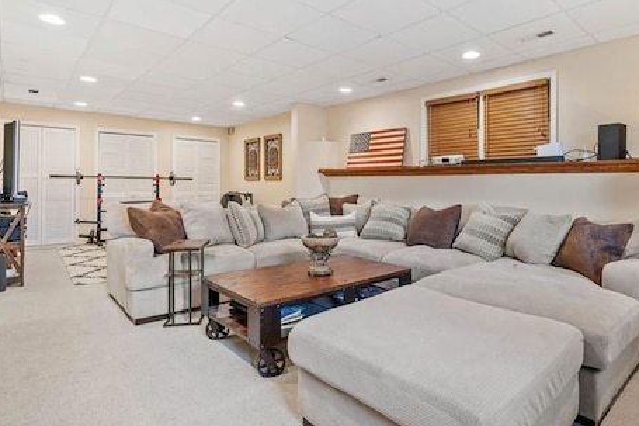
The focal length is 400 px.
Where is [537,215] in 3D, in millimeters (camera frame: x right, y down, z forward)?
(1862, 19, 3252)

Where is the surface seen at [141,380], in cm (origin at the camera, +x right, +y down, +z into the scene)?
(-99, 93, 242)

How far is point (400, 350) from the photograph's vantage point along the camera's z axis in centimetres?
152

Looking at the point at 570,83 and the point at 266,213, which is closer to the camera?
the point at 570,83

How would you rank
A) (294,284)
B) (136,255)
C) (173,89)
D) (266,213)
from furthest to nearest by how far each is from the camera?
(173,89), (266,213), (136,255), (294,284)

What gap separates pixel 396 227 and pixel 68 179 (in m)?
6.43

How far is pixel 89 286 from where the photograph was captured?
4.58 metres

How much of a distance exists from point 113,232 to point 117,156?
5.01 m

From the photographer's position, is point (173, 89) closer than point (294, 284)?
No

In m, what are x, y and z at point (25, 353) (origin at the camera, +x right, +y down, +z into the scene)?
(-1.89, 0.90, 2.85)

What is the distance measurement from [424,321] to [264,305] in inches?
38.0

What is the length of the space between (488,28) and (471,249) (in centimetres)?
190

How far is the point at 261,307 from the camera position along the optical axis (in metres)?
2.36

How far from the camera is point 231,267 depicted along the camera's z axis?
12.1 feet

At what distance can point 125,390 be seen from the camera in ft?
7.60

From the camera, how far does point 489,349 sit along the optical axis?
1.48 meters

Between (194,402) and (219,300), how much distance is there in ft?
3.94

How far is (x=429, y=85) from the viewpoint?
4900 millimetres

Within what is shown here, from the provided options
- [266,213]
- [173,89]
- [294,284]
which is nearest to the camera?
[294,284]

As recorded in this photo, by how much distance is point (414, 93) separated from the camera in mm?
5101

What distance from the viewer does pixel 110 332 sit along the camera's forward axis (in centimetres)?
318

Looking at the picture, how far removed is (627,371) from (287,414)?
1.86m

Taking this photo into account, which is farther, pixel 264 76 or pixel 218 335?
pixel 264 76
